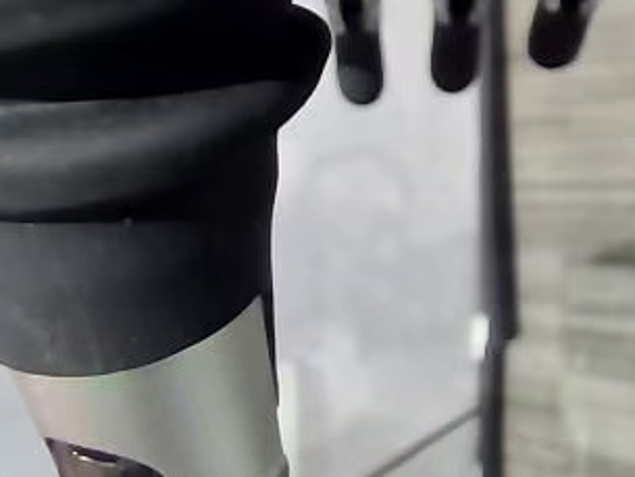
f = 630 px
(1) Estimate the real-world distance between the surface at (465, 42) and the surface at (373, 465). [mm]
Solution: 437
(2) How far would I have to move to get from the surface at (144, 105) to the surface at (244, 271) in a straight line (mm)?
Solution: 27
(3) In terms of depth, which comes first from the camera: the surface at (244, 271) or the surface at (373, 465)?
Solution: surface at (244, 271)
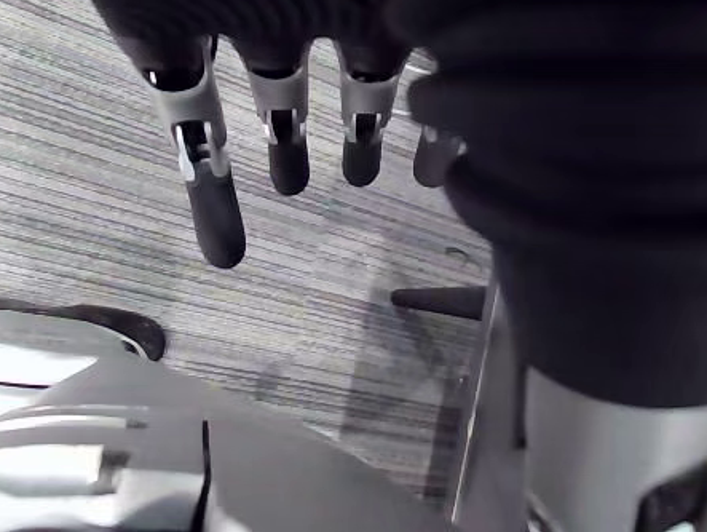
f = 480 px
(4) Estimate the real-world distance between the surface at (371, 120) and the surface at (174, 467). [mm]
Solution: 130
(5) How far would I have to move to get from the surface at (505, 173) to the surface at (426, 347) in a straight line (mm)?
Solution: 627
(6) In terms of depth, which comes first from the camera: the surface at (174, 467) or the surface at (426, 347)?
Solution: surface at (174, 467)
